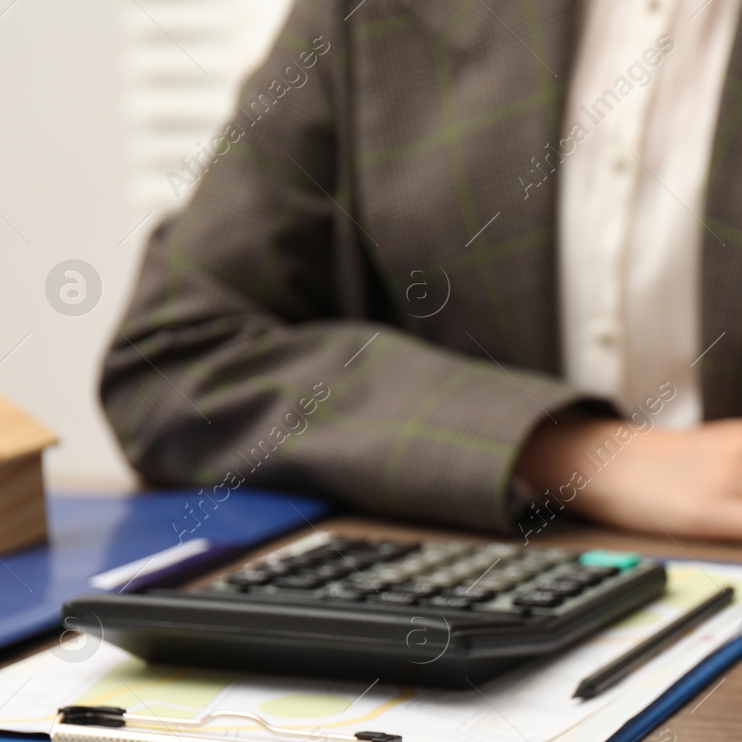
what is distance of the black pen to the camera
Measure in cm. -> 60.2
How far does the black calculator lie from the point of view of this shot? Measure in cm. -> 57.1
